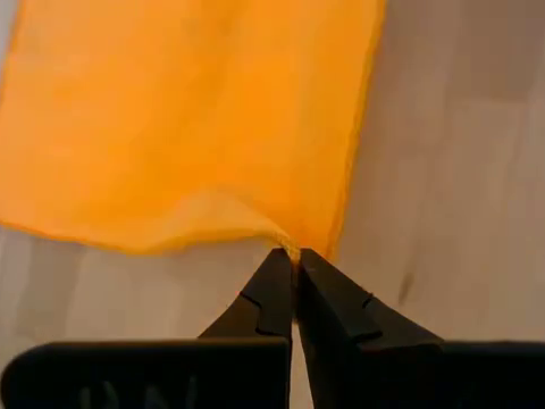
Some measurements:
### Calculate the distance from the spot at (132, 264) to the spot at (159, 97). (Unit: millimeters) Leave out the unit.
130

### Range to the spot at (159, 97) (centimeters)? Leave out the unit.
28.1

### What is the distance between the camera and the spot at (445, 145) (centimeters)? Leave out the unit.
23.2

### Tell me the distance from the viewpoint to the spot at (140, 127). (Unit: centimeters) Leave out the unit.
28.3

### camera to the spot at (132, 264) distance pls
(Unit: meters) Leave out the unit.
0.274

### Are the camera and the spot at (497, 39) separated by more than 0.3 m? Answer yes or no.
no

